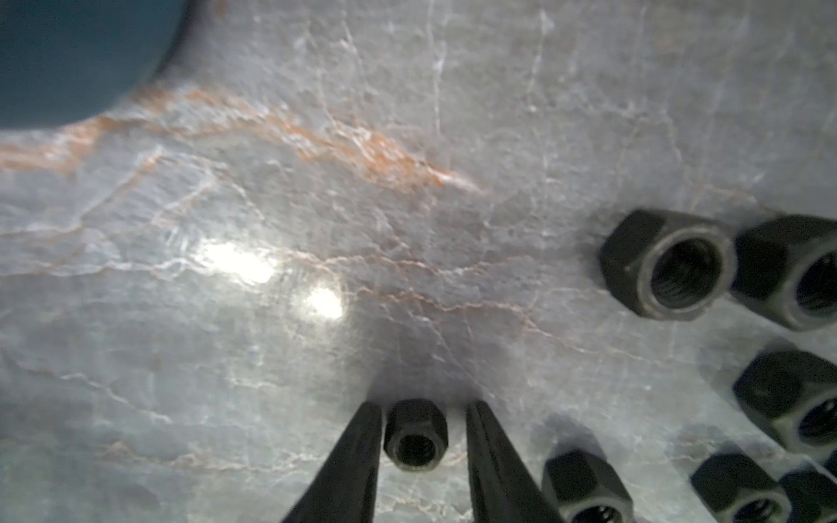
Query: How wide must the gripper open to fit around the small black hexagonal metal nut at 416,423? A rough figure will do.
Result: 2cm
Query: What depth would a depth sensor at the camera report for the small black hexagonal metal nut at 416,423?
A. 19cm
B. 29cm
C. 9cm
D. 13cm
Result: C. 9cm
